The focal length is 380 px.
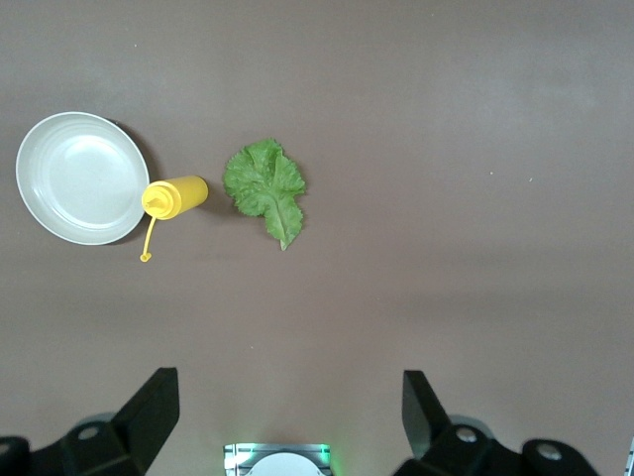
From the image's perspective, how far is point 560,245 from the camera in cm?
62.7

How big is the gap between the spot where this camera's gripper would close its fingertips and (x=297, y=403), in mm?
574

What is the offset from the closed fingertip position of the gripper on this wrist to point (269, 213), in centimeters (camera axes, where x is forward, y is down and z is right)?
(42.8, -10.0, -6.5)

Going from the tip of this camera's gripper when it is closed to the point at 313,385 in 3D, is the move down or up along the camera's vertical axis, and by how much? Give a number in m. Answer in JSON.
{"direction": "down", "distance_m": 0.199}

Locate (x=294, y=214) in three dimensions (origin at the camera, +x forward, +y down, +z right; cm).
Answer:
(60.0, -3.9, -3.9)

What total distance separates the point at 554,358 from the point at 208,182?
2.181 feet

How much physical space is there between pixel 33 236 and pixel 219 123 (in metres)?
0.358

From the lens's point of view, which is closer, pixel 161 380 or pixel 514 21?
pixel 161 380

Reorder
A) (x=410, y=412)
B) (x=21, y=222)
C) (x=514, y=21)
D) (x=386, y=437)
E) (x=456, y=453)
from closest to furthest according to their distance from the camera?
(x=456, y=453) → (x=410, y=412) → (x=514, y=21) → (x=21, y=222) → (x=386, y=437)

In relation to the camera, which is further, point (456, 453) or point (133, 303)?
point (133, 303)

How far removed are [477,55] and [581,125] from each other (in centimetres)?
19.6

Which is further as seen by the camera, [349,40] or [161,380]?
[349,40]

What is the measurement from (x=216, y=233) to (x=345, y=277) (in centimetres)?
22.1

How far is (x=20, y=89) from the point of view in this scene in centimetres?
56.7

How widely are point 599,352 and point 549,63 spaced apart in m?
0.497

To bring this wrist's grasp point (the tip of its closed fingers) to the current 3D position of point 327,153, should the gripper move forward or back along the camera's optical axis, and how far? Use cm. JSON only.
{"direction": "forward", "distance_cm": 42.8}

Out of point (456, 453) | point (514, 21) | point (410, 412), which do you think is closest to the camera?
point (456, 453)

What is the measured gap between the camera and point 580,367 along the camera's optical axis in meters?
0.677

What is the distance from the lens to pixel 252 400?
0.685 meters

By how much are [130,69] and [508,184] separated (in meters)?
0.604

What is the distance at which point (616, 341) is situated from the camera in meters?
0.666

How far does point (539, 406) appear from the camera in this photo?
2.276 feet

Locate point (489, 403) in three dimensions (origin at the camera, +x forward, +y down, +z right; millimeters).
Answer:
(691, 297, 310)

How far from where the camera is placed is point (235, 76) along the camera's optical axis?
1.856 ft

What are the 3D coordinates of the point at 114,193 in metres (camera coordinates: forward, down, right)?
(0.597, -0.072, -0.321)

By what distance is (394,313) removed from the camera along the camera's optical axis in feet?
2.135

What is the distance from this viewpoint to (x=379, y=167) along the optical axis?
0.597 meters
